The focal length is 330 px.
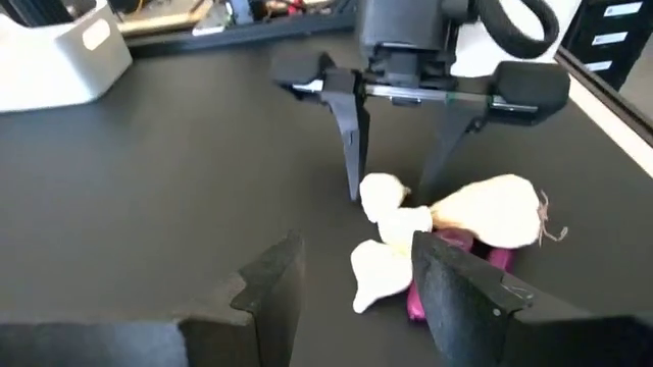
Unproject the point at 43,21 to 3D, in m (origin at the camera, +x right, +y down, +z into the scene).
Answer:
(-0.994, -0.577, 1.139)

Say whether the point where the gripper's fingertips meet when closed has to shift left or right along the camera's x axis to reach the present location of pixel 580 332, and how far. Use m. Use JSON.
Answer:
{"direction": "right", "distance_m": 0.022}

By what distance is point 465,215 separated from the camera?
0.189m

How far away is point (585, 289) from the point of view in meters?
0.183

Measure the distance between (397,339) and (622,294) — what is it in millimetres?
126

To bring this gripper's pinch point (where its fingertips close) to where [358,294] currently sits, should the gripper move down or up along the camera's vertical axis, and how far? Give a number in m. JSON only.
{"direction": "down", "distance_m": 0.042}

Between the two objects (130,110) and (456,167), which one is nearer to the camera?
(456,167)

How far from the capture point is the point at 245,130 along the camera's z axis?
1.092ft

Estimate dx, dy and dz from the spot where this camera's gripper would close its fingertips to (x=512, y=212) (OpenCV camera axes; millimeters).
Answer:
(90, -6, 69)

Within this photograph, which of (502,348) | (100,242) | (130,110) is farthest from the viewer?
(130,110)

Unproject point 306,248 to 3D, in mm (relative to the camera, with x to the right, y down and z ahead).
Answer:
(-16, 41, 227)

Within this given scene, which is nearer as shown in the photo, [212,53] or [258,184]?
[258,184]

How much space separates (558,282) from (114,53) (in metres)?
0.562

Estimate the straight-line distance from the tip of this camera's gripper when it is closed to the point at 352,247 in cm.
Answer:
11.5

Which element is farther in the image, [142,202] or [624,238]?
[142,202]

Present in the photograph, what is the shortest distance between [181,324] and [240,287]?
3.2cm

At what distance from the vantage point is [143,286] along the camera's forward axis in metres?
0.222

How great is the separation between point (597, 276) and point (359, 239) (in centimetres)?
13.9

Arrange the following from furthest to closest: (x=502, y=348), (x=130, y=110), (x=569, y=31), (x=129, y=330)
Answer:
1. (x=569, y=31)
2. (x=130, y=110)
3. (x=502, y=348)
4. (x=129, y=330)

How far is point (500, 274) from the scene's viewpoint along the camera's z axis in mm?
73

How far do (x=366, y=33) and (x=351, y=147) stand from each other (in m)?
0.072

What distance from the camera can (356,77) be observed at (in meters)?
0.210

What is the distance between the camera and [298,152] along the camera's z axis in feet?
0.979

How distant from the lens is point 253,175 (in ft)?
0.936

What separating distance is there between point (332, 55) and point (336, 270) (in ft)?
1.014

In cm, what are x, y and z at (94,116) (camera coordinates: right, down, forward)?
(-28.5, -8.6, 39.7)

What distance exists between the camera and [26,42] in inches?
14.35
